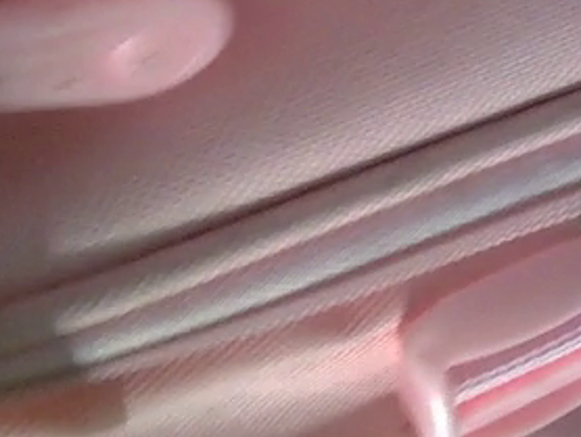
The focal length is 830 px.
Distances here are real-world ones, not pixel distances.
point-to-point distance the point at <251, 17>–the point at <63, 201>: 27 millimetres
range to the point at <471, 174>: 93 millimetres
range to the point at <251, 17>: 86 millimetres
distance from camera to the point at <396, 231>: 94 millimetres
the point at <132, 325> distance from viewpoint: 91 millimetres
range to the point at <63, 201>: 86 millimetres
sensor-to-point at <485, 107> distance: 90 millimetres
